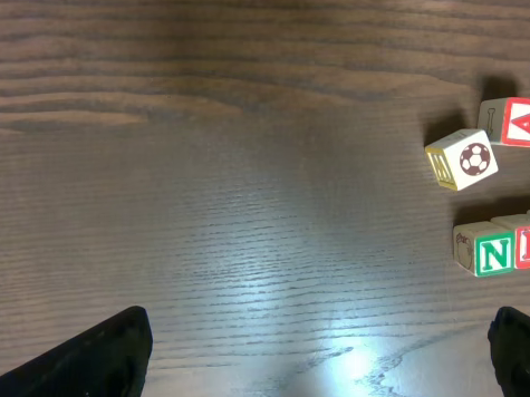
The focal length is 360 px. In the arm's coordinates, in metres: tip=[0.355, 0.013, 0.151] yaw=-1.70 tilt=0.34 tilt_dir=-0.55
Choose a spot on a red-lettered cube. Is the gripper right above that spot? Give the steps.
Red-lettered cube: pixel (511, 116)
Where the gripper would land: (282, 215)
Error right in the image ≈ 0.144 m
Error up in the image ≈ 0.068 m
Image right, in the arm's axes = (cos(yaw), sin(yaw)) = (cos(-1.70), sin(-1.70)) = (-0.129, -0.992)
Image up, in the arm's axes = (-sin(yaw), cos(yaw)) = (0.992, -0.129)
Move = error right × image right + error up × image up = 0.144 × (-0.129, -0.992) + 0.068 × (0.992, -0.129) = (0.049, -0.152) m
New position = tip + move = (0.355, 0.013) + (0.049, -0.152) = (0.404, -0.139) m
Distance to move = √(0.049² + (-0.152)²) = 0.160 m
Lined up (within 0.02 m)? 0.160 ≥ 0.02, so no
